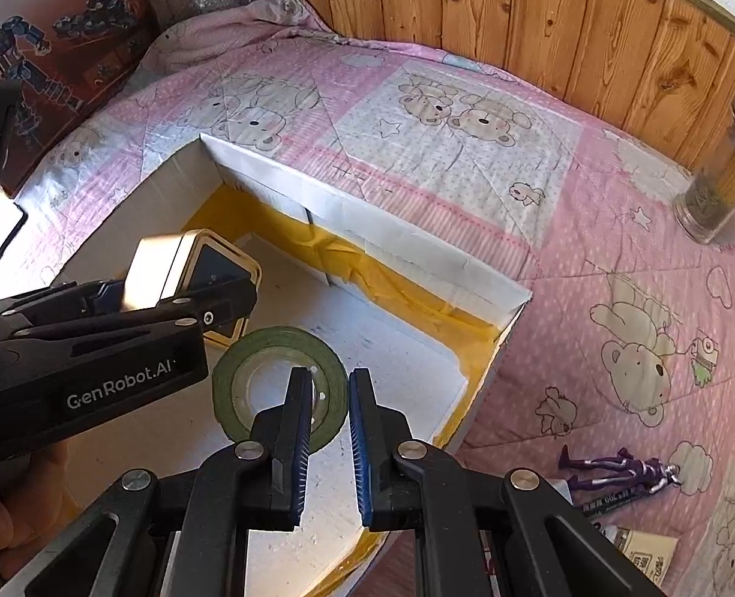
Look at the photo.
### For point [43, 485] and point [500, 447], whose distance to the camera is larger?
point [500, 447]

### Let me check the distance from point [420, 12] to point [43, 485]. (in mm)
587 millimeters

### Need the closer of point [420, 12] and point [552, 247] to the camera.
point [552, 247]

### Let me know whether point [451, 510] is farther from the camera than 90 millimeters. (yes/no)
no

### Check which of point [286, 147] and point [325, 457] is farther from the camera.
point [286, 147]

